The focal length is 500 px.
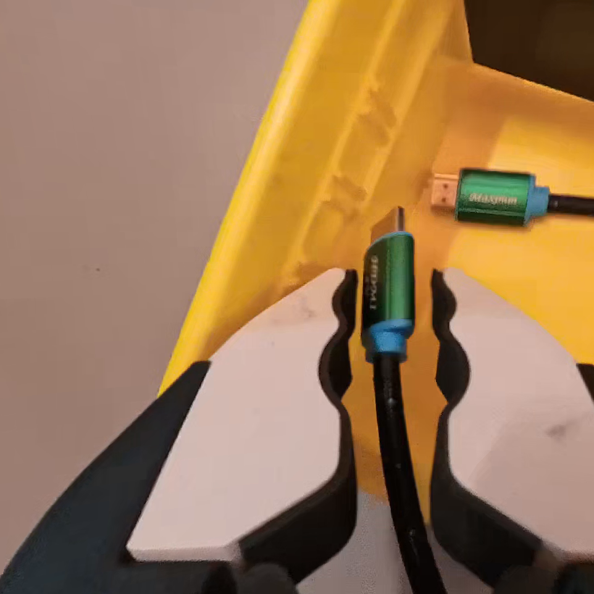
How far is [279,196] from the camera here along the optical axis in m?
0.111

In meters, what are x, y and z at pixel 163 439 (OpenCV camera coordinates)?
(-0.019, 0.022, 0.083)

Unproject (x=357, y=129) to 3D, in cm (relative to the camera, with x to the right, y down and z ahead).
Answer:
(1.7, -4.3, 12.6)

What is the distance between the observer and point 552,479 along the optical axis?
0.215ft

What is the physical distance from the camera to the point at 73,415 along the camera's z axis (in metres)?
0.252

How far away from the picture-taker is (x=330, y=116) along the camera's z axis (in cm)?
11.5

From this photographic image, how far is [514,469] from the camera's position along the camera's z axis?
0.068 meters

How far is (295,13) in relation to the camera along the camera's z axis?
21.4 cm

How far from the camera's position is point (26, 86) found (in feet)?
0.865

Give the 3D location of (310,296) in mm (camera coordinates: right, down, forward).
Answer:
(4, 0, 115)

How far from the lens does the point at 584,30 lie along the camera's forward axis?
13.0cm

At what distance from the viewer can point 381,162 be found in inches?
5.74
